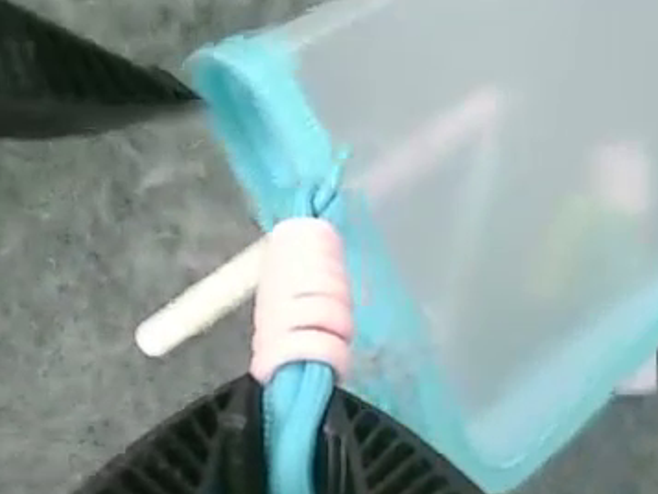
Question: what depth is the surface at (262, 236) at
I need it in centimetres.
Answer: 27.7 centimetres

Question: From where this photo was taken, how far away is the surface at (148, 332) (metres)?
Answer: 0.269 metres

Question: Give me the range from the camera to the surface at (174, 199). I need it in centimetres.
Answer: 27.3 centimetres

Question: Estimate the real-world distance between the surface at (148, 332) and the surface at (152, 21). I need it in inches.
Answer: 3.9 inches

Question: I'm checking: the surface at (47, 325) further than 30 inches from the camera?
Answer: no

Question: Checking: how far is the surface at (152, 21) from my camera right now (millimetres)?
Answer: 270 millimetres

